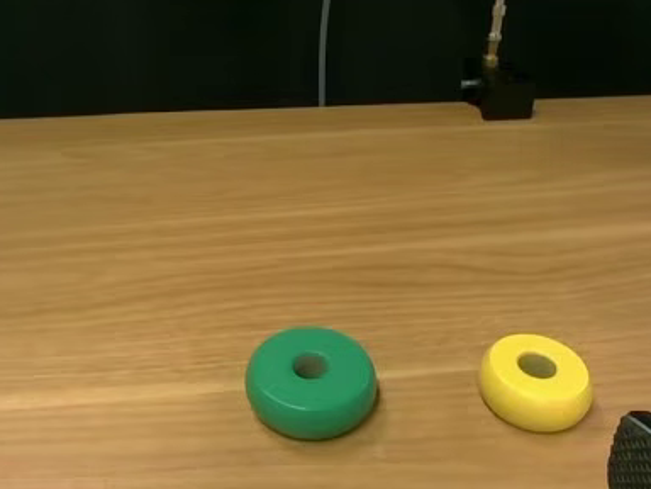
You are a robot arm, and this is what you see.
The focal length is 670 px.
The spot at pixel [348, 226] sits 0.435 m from the camera.
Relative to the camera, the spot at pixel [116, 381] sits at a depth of 0.309 m.
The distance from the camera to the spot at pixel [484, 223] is 0.443 m.
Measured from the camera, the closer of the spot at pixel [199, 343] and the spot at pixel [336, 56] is the spot at pixel [199, 343].
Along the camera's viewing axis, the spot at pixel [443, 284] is 0.385 m out.
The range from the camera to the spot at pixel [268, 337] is 0.343 m.
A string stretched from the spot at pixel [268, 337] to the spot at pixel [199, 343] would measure 0.036 m.
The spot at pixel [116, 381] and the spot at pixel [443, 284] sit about 0.187 m from each other.
